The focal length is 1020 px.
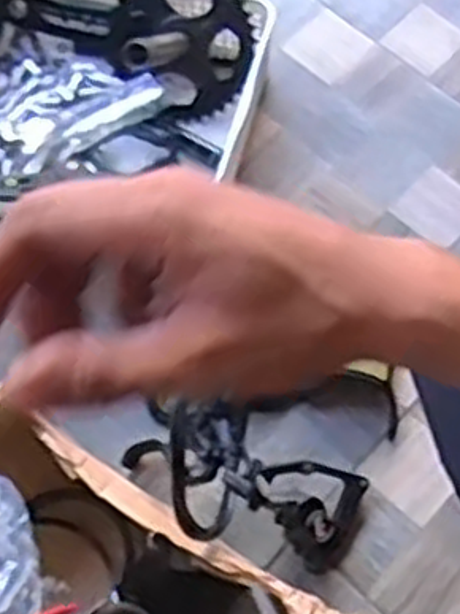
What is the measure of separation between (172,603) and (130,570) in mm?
39

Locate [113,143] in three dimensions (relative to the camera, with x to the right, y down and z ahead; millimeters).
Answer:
(-102, -144, 898)

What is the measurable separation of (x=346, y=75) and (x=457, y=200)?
0.173 metres

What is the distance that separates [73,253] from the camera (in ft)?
1.094

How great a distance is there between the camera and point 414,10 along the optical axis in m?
0.994

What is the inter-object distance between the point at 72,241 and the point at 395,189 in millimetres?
631

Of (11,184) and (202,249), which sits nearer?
(202,249)

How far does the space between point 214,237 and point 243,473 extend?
1.484 ft

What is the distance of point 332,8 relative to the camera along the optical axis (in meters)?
1.007

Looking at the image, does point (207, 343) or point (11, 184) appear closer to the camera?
point (207, 343)

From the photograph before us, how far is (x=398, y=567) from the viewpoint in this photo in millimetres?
791

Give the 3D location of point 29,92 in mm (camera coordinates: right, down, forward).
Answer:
(-186, -199, 952)

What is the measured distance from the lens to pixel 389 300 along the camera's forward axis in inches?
13.41

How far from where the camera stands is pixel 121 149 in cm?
89.9

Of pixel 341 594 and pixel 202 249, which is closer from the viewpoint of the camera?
pixel 202 249

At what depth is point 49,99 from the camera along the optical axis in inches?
37.14

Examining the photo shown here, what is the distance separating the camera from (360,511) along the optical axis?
81.3 cm

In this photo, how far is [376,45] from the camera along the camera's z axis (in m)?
0.984

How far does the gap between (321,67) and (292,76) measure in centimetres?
3.1

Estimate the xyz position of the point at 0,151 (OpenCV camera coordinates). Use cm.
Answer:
(-20.3, -13.9, 91.9)

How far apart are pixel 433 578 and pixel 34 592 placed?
0.995 feet
